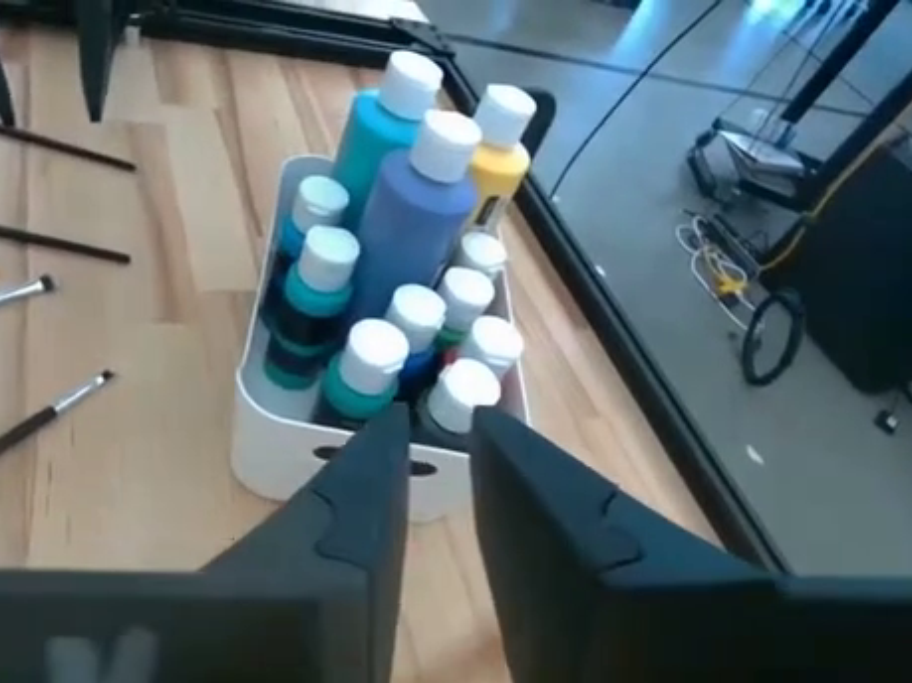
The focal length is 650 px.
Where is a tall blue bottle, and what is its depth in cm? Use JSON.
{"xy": [386, 110], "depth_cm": 32.4}
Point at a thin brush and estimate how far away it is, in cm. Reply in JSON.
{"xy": [50, 413], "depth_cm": 32.0}
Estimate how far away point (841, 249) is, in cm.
207.4
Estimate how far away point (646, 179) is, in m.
2.61
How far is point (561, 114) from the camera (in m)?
2.78
